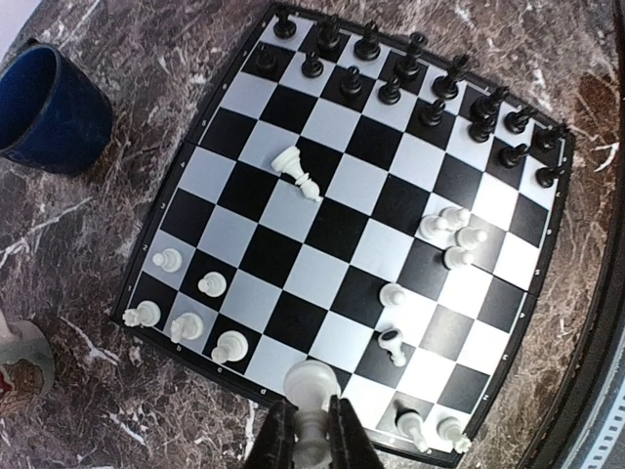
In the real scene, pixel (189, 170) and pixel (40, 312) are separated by 0.197 m, point to point.
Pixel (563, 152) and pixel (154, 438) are 0.399 m apart.
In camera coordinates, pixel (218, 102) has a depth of 0.223 m.
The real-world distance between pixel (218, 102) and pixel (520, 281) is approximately 0.250 m.
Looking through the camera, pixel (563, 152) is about 0.205 m away.
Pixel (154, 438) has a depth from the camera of 0.218 m.
